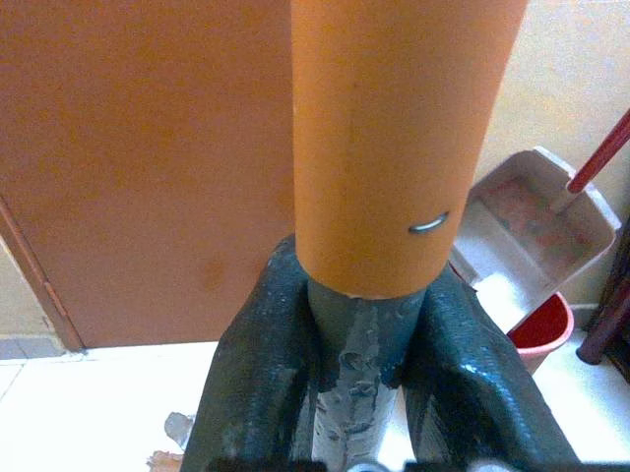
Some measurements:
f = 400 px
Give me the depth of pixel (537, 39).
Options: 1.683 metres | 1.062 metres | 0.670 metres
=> 0.670 metres
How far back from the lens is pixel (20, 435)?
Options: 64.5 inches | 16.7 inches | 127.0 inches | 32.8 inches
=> 32.8 inches
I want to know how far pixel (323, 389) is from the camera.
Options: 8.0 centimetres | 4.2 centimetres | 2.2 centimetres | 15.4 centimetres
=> 8.0 centimetres
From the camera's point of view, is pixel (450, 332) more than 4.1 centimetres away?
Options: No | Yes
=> Yes
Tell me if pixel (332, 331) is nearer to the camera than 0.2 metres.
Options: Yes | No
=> Yes
